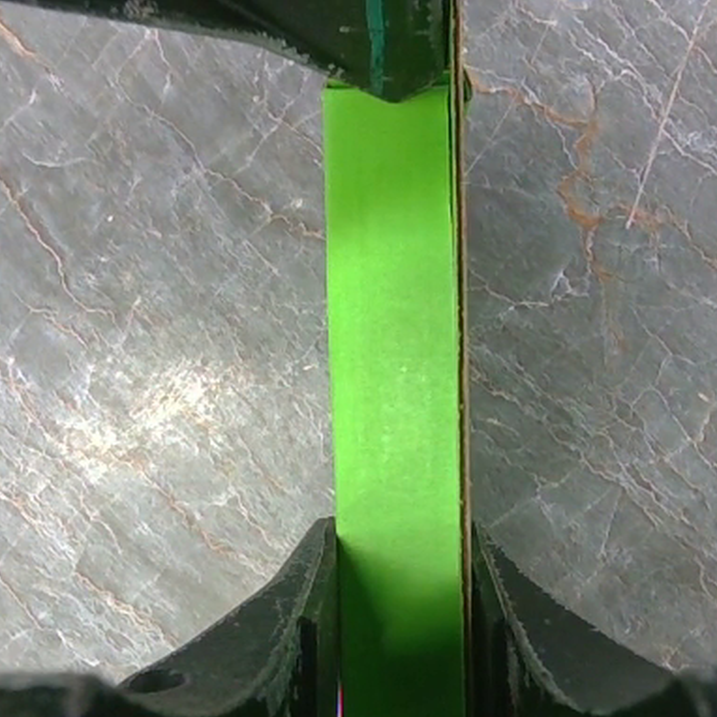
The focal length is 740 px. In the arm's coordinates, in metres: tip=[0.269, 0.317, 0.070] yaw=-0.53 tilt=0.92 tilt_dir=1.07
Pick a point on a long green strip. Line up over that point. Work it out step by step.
Long green strip: at (391, 152)
Where the gripper would land: (404, 539)
Error right in the image ≈ 0.000 m
Error up in the image ≈ 0.067 m
Image right, in the arm's axes = (cos(yaw), sin(yaw)) = (cos(-0.53), sin(-0.53)) = (0.863, -0.506)
Image up, in the arm's axes = (-sin(yaw), cos(yaw)) = (0.506, 0.863)
Move = error right × image right + error up × image up = 0.000 × (0.863, -0.506) + 0.067 × (0.506, 0.863) = (0.034, 0.058) m
Goal = tip + move = (0.269, 0.317) + (0.034, 0.058) = (0.303, 0.375) m
Length of the move = √(0.034² + 0.058²) = 0.067 m
Lined up to begin with (within 0.02 m)? 0.067 ≥ 0.02, so no
